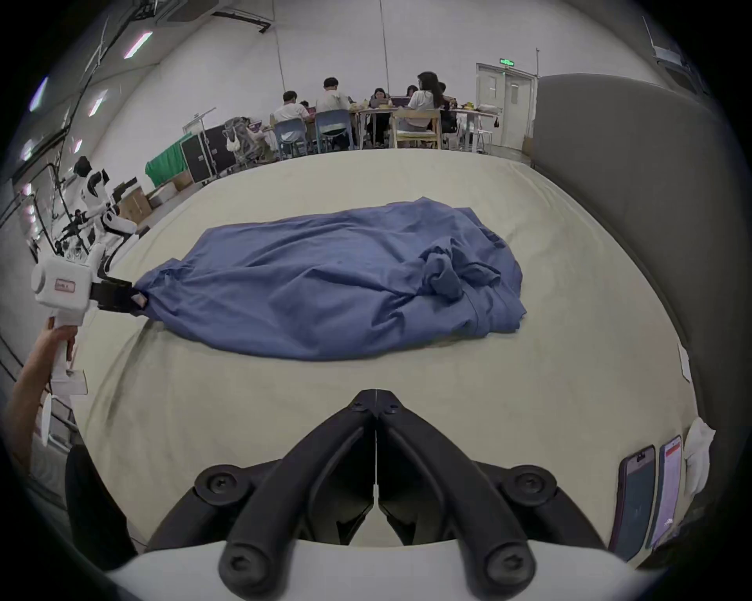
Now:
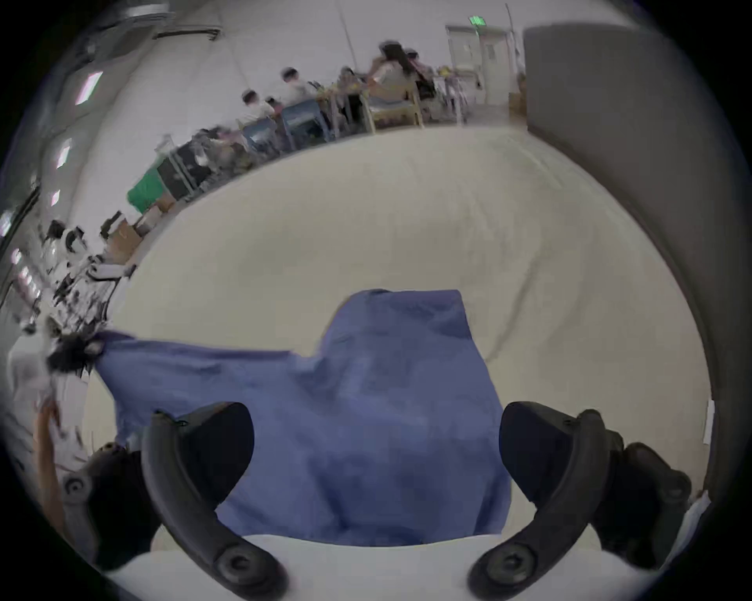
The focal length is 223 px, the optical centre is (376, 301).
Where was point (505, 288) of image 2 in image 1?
[501, 229]
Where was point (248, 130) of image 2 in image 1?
[280, 127]
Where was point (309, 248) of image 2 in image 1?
[366, 198]
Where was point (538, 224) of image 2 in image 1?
[525, 209]
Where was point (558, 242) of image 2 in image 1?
[537, 219]
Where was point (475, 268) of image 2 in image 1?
[482, 219]
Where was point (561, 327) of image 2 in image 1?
[538, 251]
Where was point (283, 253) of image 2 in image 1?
[344, 199]
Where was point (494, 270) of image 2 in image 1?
[494, 221]
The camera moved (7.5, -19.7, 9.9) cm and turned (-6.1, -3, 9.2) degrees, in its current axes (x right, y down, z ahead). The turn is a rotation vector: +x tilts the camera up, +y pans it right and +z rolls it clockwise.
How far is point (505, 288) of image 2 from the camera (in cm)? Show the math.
Same point in image 1: (501, 229)
Lens distortion: too large to triangulate
Depth ≈ 23.7 cm
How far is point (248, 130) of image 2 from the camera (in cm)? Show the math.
Same point in image 1: (280, 127)
Lens distortion: too large to triangulate
Depth ≈ 216.9 cm
